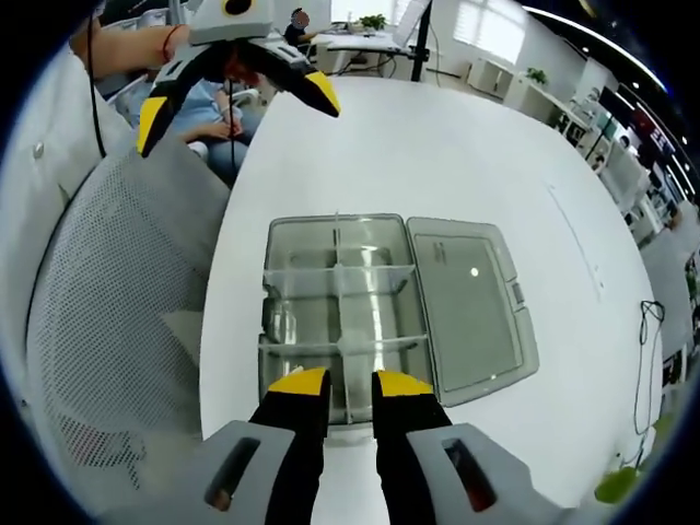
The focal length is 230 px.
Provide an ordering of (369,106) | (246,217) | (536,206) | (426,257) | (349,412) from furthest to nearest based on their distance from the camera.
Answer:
(369,106), (536,206), (246,217), (426,257), (349,412)

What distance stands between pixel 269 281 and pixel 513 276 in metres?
0.225

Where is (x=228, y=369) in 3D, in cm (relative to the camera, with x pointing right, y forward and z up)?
(-10.9, 17.1, -9.0)

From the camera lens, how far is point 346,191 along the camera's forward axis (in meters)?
0.272

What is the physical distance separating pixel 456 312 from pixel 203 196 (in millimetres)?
304

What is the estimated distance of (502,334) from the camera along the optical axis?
0.171 m

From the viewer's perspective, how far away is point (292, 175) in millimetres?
285

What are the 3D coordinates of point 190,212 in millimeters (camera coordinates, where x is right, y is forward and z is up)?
(-187, 219, 65)

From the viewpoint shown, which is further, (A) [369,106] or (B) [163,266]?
(A) [369,106]

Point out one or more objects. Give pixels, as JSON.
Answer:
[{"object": "open clear plastic box", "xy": [293, 317]}]

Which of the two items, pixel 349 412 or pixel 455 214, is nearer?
pixel 349 412

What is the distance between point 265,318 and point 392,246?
0.128 m

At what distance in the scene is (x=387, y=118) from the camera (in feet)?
1.235

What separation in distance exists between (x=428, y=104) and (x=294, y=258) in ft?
1.669

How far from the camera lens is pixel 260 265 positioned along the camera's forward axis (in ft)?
0.725

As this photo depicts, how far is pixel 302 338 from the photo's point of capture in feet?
0.618

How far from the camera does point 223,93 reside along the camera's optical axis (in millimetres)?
733

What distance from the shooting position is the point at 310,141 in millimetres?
326
